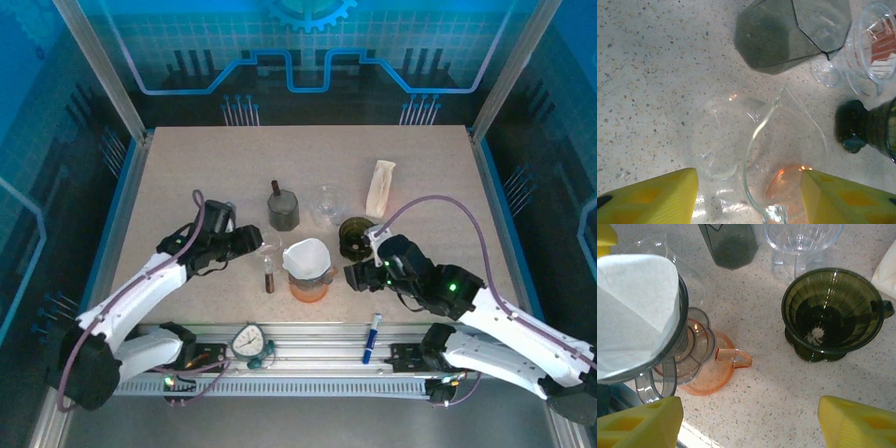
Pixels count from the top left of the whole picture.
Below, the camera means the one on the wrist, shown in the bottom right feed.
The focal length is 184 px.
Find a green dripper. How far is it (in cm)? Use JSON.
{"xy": [833, 315], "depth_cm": 25.3}
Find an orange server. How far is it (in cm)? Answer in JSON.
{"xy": [714, 373], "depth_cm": 27.7}
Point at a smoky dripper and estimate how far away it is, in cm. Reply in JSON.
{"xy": [680, 324], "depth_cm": 13.0}
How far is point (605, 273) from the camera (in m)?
0.142
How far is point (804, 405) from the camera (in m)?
0.247
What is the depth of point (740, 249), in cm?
32.1
